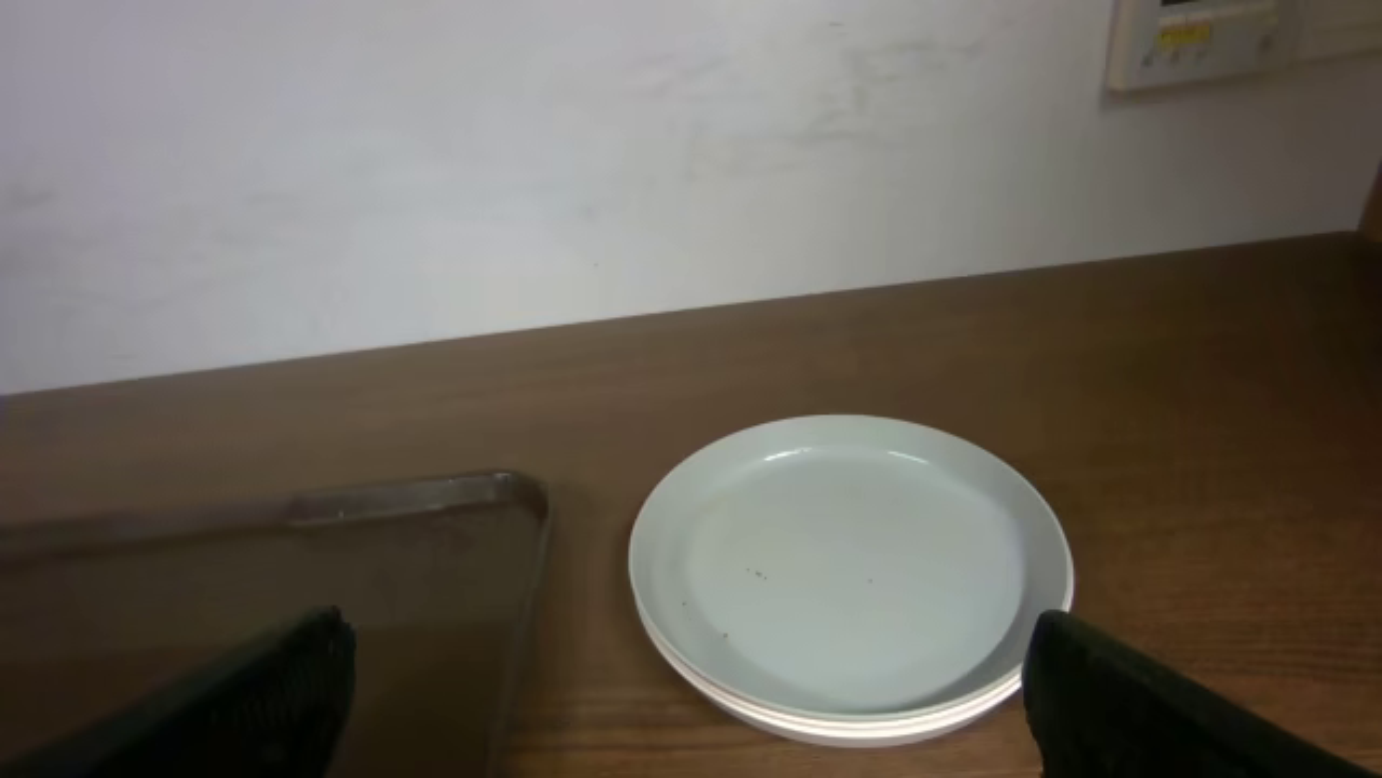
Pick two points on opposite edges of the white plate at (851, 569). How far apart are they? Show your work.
Physical size ≈ 18.4 cm
Opposite edges: (631, 573), (1072, 573)
Apparent size = 1072 - 631 = 441 px
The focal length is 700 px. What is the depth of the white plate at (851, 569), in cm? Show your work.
Depth = focal length · physical size / apparent size = 700 · 18.4 / 441 = 29.2 cm
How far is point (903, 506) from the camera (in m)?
0.346
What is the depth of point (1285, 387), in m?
0.413
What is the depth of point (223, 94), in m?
0.534
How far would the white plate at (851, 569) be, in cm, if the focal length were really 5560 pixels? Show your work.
Depth = focal length · physical size / apparent size = 5560 · 18.4 / 441 = 232.0 cm
